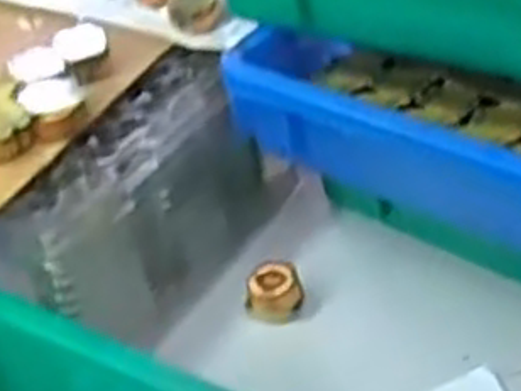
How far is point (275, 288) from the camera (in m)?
0.569
